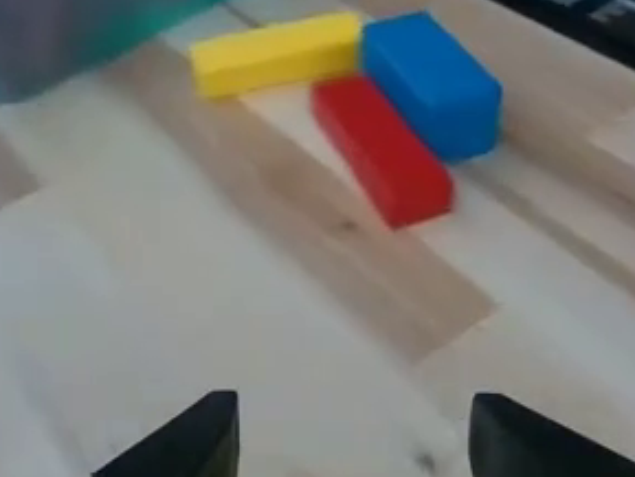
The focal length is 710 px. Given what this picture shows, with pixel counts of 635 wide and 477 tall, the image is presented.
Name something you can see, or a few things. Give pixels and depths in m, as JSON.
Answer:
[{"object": "blue block", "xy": [431, 80], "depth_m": 0.269}, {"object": "red block", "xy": [383, 148], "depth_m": 0.264}, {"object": "yellow block", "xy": [275, 49], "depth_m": 0.314}]

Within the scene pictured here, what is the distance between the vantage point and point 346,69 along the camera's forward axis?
32.5cm

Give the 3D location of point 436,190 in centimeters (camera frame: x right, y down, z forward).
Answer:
(4.1, -1.6, 25.1)

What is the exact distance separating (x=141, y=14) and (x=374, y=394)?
0.224 meters

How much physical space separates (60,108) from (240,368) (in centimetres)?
16.4

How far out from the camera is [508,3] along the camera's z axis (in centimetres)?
36.6

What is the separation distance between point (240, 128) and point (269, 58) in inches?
1.39

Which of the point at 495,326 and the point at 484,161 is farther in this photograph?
the point at 484,161

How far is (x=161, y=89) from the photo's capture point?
32.1 centimetres

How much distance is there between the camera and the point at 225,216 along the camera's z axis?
0.262m

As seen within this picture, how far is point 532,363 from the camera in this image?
21.4cm

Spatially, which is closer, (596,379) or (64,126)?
(596,379)

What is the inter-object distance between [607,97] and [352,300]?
0.505 feet

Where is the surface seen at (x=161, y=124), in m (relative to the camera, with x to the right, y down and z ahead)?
(-0.067, -0.048, 0.304)

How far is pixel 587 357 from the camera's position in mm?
215

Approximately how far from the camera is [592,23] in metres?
0.350

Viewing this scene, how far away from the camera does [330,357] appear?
0.217 meters

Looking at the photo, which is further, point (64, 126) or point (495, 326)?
point (64, 126)
